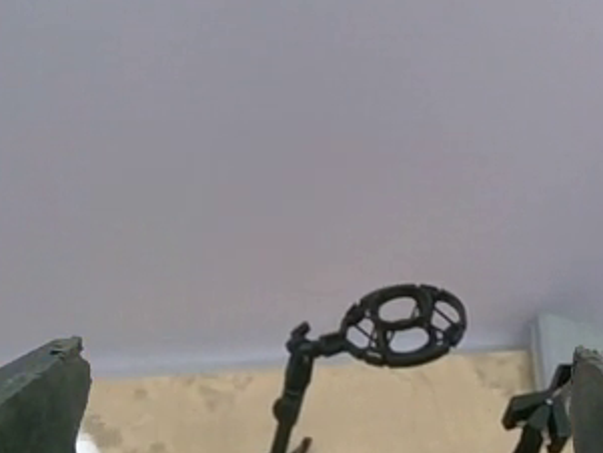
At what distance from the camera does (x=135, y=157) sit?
0.824 m

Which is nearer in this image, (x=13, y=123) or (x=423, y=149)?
(x=13, y=123)

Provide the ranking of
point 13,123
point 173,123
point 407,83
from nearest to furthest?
point 13,123, point 173,123, point 407,83

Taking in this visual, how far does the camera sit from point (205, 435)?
858mm

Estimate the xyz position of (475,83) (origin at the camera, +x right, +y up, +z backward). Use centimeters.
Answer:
(18.8, 15.4, -91.2)

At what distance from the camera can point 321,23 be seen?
81.8 centimetres

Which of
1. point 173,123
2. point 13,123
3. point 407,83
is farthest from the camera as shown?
point 407,83

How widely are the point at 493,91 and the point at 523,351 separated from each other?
1.234 ft

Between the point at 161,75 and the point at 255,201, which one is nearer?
the point at 161,75

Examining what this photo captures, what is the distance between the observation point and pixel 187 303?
93.0 centimetres

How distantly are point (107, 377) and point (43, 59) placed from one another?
13.27 inches

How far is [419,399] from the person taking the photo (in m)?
0.979

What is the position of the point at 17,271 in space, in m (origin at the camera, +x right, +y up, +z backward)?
(-0.268, -0.043, -0.843)

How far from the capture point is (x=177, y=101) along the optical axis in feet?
2.658

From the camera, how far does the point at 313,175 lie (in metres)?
0.902

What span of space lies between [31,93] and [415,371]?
53.8cm

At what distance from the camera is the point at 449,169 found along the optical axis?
0.961 meters

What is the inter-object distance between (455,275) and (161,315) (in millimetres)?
360

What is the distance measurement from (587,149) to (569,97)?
0.083 metres

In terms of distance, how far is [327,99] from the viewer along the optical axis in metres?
0.861

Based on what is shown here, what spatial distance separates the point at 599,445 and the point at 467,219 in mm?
898

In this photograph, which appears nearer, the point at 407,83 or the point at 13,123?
the point at 13,123

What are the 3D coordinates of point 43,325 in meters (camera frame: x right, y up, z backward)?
(-0.246, -0.095, -0.849)
